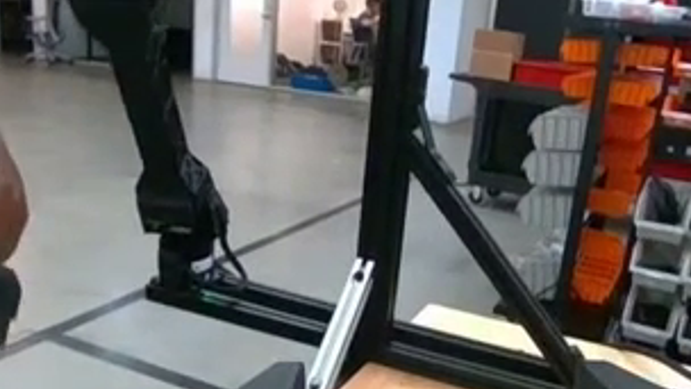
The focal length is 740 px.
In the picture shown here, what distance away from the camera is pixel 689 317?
86.57 inches

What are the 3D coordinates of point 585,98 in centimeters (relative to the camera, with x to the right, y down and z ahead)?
(86.7, -33.9, 264.3)

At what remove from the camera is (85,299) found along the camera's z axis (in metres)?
2.982

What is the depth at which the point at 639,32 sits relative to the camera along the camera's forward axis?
2430 millimetres

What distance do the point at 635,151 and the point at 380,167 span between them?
6.722 feet

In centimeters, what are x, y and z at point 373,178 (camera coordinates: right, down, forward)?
(2.8, -1.4, 70.7)

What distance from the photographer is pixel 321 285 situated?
305.3cm

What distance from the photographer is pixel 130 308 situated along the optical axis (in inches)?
115.18

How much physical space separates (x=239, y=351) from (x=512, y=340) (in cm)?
195.9

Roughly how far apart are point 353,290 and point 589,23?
2172mm

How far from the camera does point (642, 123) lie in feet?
8.125

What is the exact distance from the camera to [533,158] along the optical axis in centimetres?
277.6

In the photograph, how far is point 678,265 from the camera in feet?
7.247

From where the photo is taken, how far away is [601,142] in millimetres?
2581

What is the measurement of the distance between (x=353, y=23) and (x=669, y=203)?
3.596 metres

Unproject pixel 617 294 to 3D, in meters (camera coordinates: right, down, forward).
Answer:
(0.952, 0.352, 2.498)
